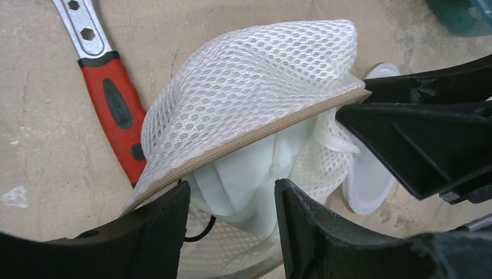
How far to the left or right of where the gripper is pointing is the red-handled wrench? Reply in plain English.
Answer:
About 9.6 cm left.
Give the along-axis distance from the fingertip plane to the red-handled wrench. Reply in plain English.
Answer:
It's 7.4 cm.
